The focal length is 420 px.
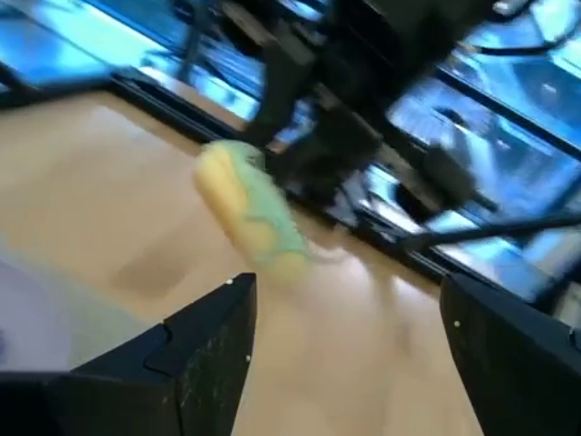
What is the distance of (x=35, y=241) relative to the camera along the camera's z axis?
36.9cm

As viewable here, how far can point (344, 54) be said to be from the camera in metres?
0.227

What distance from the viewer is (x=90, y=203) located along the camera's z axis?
440 millimetres

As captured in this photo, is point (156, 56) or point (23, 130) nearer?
point (23, 130)

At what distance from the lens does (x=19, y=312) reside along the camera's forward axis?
302mm

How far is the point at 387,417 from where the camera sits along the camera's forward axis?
388 mm

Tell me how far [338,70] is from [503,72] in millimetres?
3186

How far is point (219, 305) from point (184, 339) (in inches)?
0.61

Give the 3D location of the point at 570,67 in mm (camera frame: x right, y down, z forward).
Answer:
(1909, -1025, 2783)

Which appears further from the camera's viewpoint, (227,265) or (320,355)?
(227,265)

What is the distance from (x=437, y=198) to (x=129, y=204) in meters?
0.350

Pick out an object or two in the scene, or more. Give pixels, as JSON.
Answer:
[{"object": "green donut", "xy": [251, 216]}]

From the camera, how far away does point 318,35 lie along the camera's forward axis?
0.231 m

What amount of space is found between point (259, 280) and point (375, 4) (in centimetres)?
32.6

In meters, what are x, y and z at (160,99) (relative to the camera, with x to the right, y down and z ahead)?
(-0.207, -0.187, 0.668)

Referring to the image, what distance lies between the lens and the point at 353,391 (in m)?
0.395

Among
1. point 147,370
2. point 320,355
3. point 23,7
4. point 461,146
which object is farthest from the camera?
point 23,7

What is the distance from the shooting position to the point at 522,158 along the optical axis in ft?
9.794
